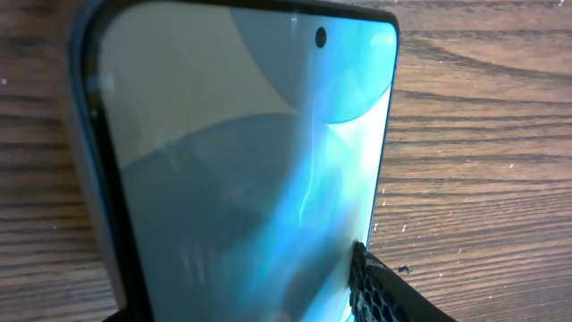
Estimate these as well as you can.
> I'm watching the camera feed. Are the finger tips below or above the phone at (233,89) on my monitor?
below
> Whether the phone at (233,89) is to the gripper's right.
no
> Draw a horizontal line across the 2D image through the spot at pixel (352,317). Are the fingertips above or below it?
above
